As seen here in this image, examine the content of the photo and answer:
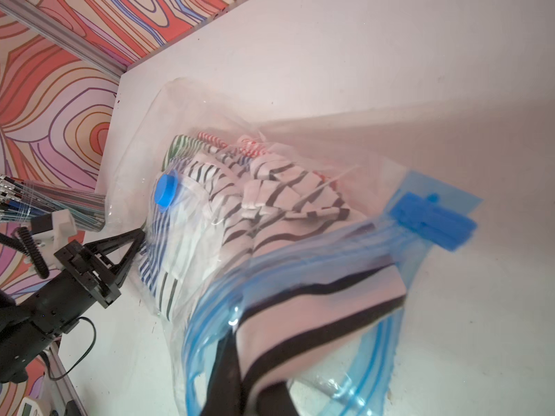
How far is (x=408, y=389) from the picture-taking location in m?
0.176

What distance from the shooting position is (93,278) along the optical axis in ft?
0.870

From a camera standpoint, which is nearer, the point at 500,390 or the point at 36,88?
the point at 500,390

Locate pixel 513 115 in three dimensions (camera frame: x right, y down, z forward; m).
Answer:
(0.157, -0.058, 0.180)

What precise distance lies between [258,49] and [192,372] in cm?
35.9

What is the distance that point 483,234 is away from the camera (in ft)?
0.571

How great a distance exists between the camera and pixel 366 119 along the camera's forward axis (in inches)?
8.99

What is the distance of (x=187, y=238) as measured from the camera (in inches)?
9.56

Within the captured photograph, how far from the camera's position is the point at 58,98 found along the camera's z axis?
515 mm

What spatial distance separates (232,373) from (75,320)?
331mm

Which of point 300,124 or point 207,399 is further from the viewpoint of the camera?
point 300,124

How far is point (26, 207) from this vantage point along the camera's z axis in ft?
1.219

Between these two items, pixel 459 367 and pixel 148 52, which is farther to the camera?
pixel 148 52

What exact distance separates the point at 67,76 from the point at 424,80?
0.758 meters

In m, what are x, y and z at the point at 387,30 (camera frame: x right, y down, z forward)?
(0.102, -0.157, 0.237)

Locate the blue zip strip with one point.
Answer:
(283, 262)

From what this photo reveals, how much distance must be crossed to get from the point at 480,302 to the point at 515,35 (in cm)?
17.5

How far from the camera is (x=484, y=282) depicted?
0.168m
